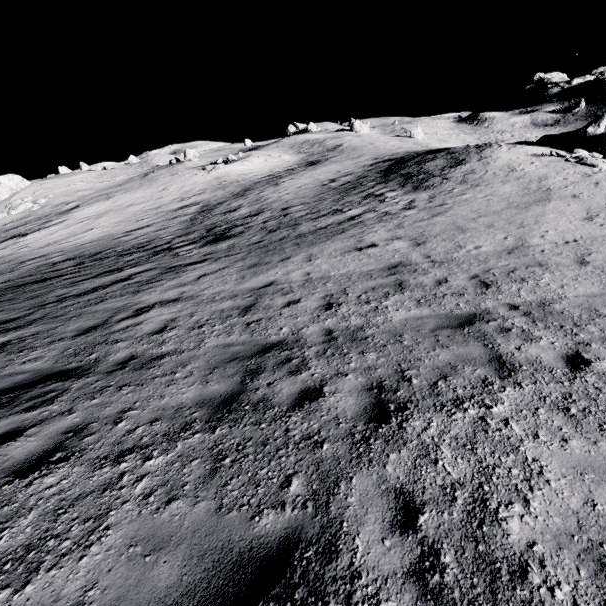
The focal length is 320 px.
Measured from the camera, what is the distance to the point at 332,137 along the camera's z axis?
62.1m

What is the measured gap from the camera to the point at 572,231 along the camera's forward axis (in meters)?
11.1

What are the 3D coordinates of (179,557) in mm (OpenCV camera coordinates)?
(-991, 2041, 2634)

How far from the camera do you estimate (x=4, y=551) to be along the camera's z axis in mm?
2824

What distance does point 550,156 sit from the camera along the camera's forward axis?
815 inches

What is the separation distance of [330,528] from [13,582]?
98.7 inches

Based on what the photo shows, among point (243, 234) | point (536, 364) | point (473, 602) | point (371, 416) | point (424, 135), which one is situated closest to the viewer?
point (473, 602)

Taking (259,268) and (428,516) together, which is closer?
(428,516)

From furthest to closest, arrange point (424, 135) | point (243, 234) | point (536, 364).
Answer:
point (424, 135)
point (243, 234)
point (536, 364)

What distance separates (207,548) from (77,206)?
42.7 meters

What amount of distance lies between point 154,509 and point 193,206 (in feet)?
96.6

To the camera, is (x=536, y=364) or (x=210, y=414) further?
(x=536, y=364)

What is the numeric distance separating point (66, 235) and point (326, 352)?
30.0 metres

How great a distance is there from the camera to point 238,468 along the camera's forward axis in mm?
3461

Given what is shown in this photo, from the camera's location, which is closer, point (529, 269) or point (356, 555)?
point (356, 555)

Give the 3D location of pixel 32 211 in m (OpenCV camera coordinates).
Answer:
(-30.60, -10.41, 36.38)

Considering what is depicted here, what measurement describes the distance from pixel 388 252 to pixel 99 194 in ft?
132

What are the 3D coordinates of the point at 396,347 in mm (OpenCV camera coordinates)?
(1683, 792, 5753)

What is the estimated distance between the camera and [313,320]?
740cm

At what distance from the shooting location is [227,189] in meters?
33.7

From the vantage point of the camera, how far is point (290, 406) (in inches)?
174

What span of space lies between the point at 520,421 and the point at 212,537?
3.49 m

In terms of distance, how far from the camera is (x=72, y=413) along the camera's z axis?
481 cm
